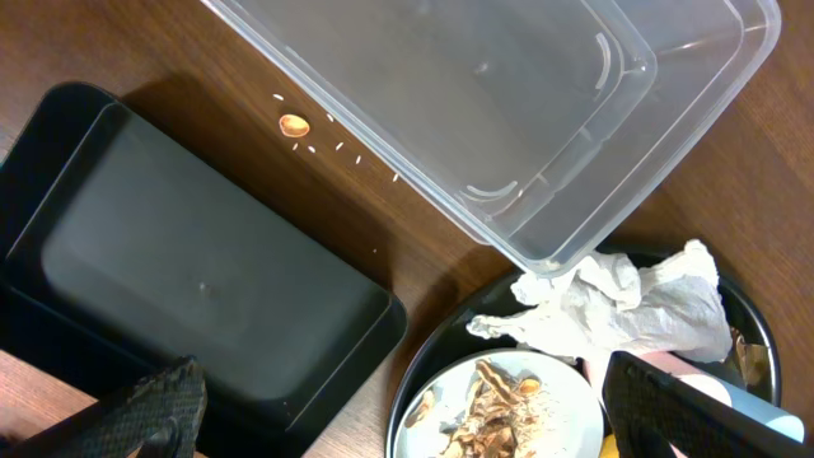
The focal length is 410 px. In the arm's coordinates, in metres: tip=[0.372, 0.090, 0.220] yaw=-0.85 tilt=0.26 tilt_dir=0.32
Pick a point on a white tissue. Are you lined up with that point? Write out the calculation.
White tissue: pixel (612, 307)
Spot straight below the gripper: (377, 209)
Error right in the image ≈ 0.180 m
Error up in the image ≈ -0.071 m
Image right, in the arm's axes = (cos(yaw), sin(yaw)) = (cos(-0.85), sin(-0.85)) = (0.660, -0.751)
Image up, in the arm's axes = (-sin(yaw), cos(yaw)) = (0.751, 0.660)
Move = error right × image right + error up × image up = 0.180 × (0.660, -0.751) + (-0.071) × (0.751, 0.660) = (0.065, -0.182) m
Goal = tip + move = (0.372, 0.090) + (0.065, -0.182) = (0.437, -0.092) m
Length of the move = √(0.065² + (-0.182)²) = 0.193 m
Lined up (within 0.02 m)? 0.193 ≥ 0.02, so no
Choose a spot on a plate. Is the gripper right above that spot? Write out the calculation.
Plate: pixel (572, 420)
Spot straight below the gripper: (377, 209)
Error right in the image ≈ 0.173 m
Error up in the image ≈ -0.191 m
Image right, in the arm's axes = (cos(yaw), sin(yaw)) = (cos(-0.85), sin(-0.85)) = (0.660, -0.751)
Image up, in the arm's axes = (-sin(yaw), cos(yaw)) = (0.751, 0.660)
Move = error right × image right + error up × image up = 0.173 × (0.660, -0.751) + (-0.191) × (0.751, 0.660) = (-0.029, -0.256) m
Goal = tip + move = (0.372, 0.090) + (-0.029, -0.256) = (0.343, -0.166) m
Length of the move = √((-0.029)² + (-0.256)²) = 0.258 m
Lined up (within 0.02 m)? 0.258 ≥ 0.02, so no
